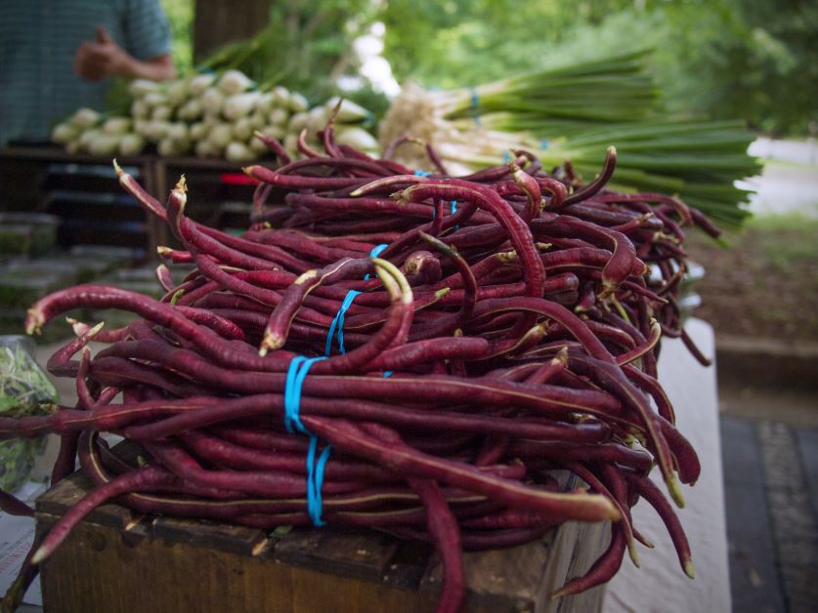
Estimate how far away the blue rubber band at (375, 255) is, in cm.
127.5
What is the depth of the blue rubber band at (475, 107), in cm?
314.6
